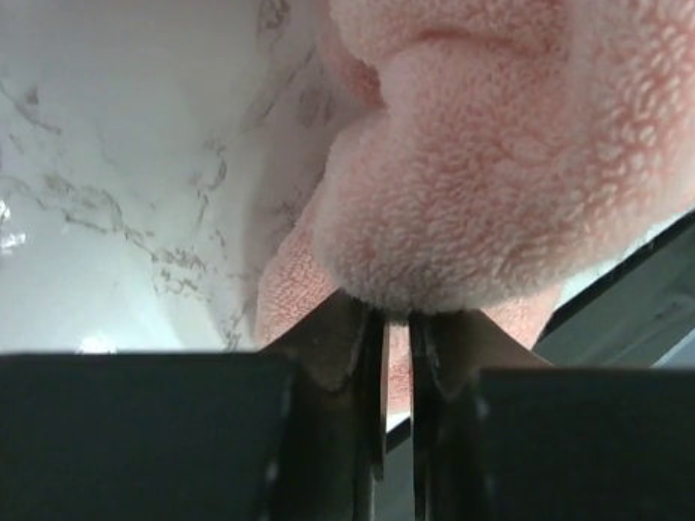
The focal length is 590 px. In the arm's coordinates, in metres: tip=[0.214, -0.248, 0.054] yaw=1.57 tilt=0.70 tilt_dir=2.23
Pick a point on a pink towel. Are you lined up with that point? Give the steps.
Pink towel: pixel (583, 12)
Going straight down, the gripper lands at: (314, 180)
Offset right in the image ≈ 0.002 m
Offset up in the image ≈ 0.068 m
Image right, in the arm's axes = (cos(yaw), sin(yaw)) = (cos(1.57), sin(1.57)) = (0.001, 1.000)
Image up, in the arm's axes = (-sin(yaw), cos(yaw)) = (-1.000, 0.001)
Move = offset right × image right + offset up × image up = 0.002 × (0.001, 1.000) + 0.068 × (-1.000, 0.001) = (-0.068, 0.002) m
New position = tip + move = (0.214, -0.248) + (-0.068, 0.002) = (0.146, -0.246) m
Length of the move = √((-0.068)² + 0.002²) = 0.068 m
Lined up (within 0.02 m)? 0.068 ≥ 0.02, so no
